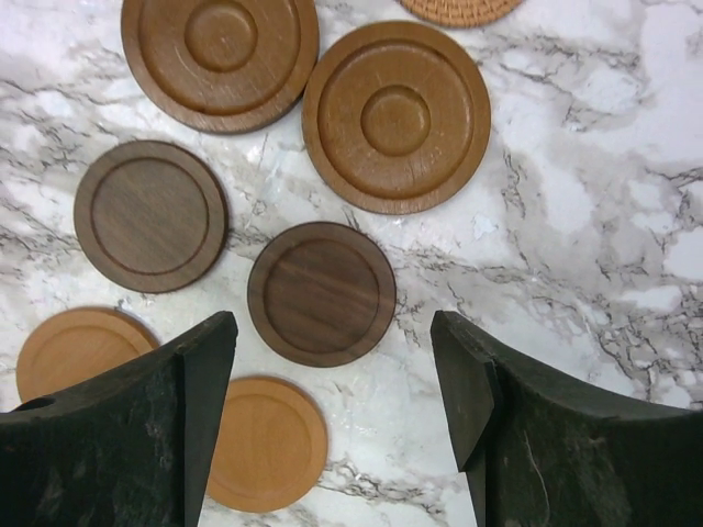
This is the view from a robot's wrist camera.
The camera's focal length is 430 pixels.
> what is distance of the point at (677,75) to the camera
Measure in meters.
0.262 m.
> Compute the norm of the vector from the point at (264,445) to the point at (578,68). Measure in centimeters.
30.2 cm.
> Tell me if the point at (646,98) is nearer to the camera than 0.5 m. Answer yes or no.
Yes.
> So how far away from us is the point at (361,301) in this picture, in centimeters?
26.4 cm.
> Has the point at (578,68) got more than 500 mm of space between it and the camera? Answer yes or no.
No.
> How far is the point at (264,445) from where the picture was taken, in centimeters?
27.2 cm.
